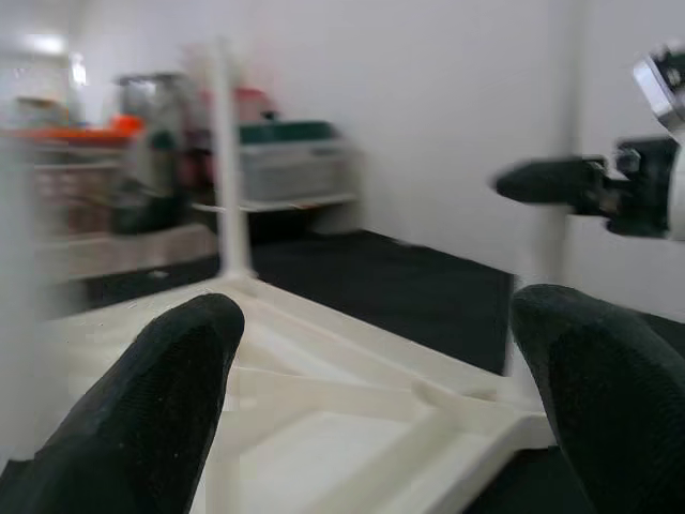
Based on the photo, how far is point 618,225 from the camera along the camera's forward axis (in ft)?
1.088

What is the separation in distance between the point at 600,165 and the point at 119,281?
80.3 cm

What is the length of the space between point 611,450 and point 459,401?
30.8cm

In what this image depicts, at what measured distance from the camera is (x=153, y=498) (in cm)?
6.2

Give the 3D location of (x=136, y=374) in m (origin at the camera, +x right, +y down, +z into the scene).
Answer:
(-0.033, 0.018, 0.067)

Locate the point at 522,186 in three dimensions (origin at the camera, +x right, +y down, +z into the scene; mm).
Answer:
(122, -49, 312)

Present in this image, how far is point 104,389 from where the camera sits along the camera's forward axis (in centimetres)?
6.5

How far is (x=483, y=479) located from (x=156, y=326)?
293 mm

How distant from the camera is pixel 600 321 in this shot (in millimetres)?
76

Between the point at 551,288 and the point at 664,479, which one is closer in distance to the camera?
the point at 664,479

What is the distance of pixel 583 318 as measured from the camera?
0.079 meters

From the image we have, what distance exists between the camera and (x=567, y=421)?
0.080m

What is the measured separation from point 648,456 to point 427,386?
13.67 inches

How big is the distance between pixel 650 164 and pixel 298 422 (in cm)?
32.8

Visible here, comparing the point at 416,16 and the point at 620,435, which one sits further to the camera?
the point at 416,16

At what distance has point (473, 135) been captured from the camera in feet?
2.676

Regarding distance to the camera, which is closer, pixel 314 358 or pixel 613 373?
pixel 613 373

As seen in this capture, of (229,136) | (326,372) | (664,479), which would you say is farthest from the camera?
(229,136)

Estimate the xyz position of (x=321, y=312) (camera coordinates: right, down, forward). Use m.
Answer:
(-0.038, 0.074, 0.580)

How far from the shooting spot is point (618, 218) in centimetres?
32.7

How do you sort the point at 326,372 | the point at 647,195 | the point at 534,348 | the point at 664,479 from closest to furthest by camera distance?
the point at 664,479 < the point at 534,348 < the point at 647,195 < the point at 326,372

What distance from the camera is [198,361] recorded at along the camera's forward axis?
7.7 centimetres

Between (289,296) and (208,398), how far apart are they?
0.571 metres
